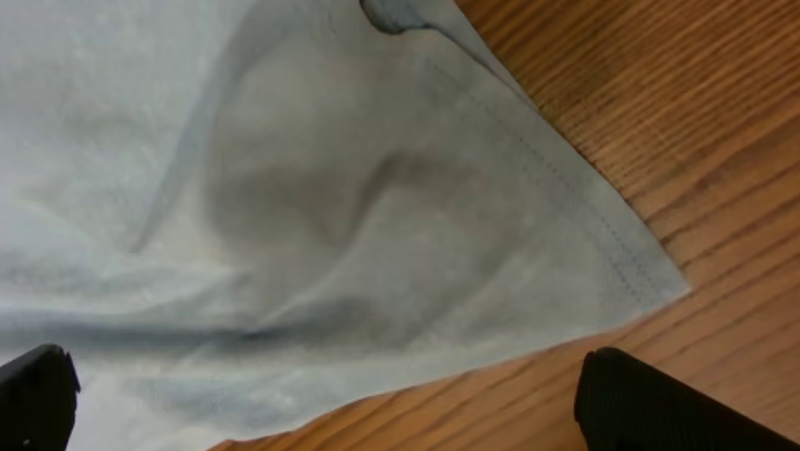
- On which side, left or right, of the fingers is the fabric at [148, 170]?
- left
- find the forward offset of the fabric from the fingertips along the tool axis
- 9.8 centimetres
